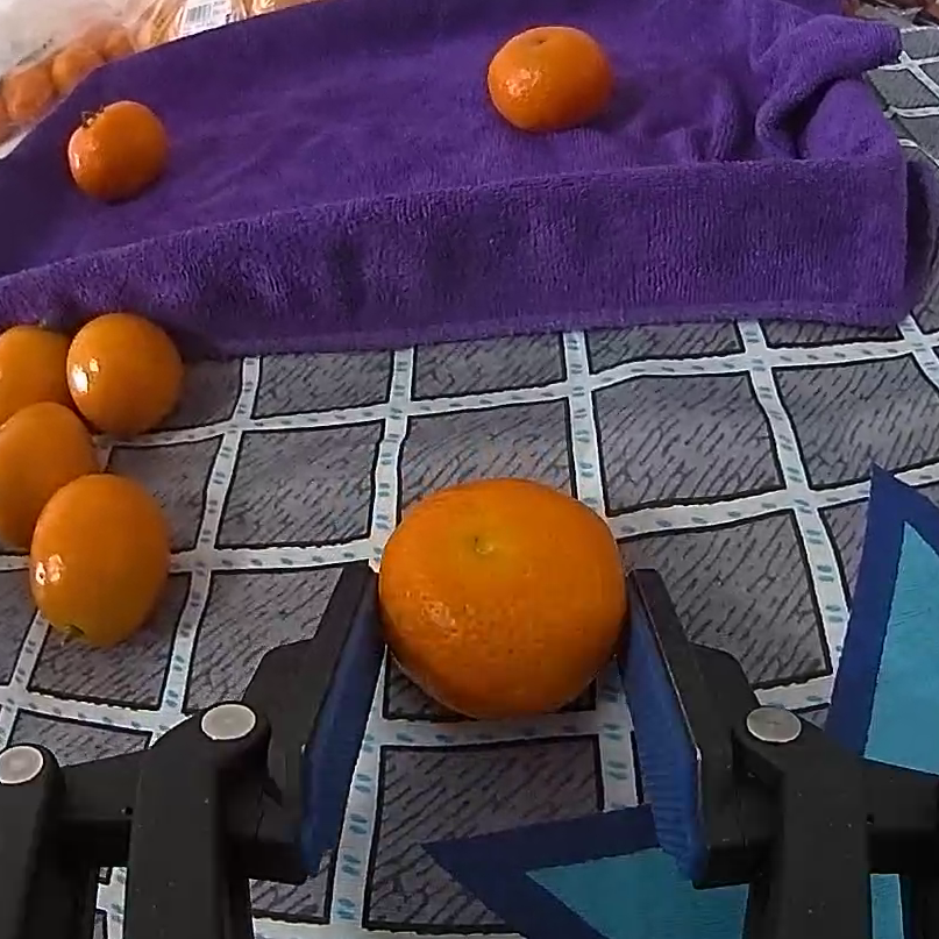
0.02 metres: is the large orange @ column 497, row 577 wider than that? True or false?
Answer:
True
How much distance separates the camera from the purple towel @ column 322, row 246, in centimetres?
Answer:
16.0
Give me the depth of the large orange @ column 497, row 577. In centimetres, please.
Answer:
10.1
